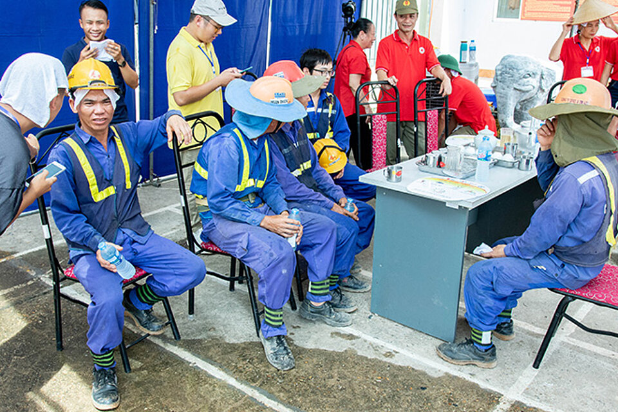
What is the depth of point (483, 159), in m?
3.62
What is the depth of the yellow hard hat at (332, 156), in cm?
415.6
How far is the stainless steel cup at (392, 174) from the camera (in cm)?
329.9
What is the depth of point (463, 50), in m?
8.11
